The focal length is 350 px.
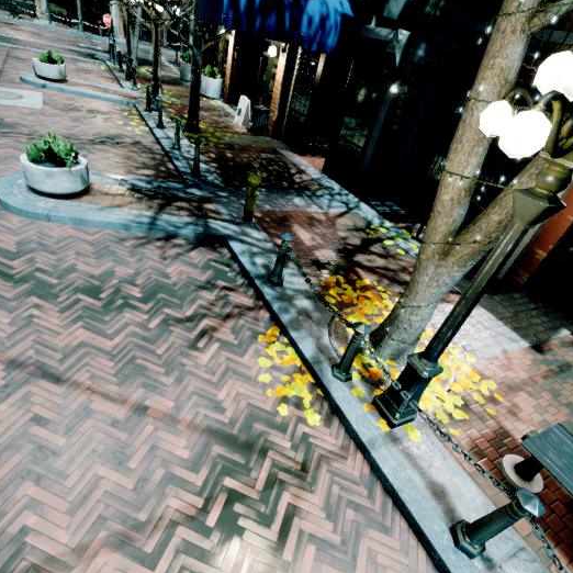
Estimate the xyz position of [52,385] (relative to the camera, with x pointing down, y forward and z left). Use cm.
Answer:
(102, 346, 240)

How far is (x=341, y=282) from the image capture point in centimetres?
618

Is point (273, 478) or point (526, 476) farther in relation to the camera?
point (526, 476)

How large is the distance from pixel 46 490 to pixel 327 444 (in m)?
2.58

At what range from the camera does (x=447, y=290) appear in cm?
419

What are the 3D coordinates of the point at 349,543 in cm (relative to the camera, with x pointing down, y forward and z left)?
(224, 290, -55)

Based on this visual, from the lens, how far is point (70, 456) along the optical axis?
9.68 feet

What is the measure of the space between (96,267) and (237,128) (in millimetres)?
10429

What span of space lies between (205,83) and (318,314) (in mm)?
15801

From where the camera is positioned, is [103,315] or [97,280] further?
[97,280]

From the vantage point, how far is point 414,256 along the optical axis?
310 inches

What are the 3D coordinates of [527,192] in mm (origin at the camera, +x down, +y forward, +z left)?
(-661, 2626, -1722)

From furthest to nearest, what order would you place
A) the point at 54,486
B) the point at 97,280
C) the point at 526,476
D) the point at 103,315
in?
the point at 97,280 → the point at 103,315 → the point at 526,476 → the point at 54,486

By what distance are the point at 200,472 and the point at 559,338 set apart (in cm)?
666

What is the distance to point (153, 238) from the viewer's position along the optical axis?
623 centimetres

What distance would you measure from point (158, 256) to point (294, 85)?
9.74 m

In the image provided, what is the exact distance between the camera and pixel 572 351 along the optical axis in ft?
20.2

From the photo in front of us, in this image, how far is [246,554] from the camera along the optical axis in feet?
8.71

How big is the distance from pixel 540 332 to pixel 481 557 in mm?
4759

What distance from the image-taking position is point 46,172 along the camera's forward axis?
235 inches

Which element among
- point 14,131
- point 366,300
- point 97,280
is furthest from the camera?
point 14,131

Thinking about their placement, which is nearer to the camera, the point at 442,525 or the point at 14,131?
the point at 442,525

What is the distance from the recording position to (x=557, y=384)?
5282mm
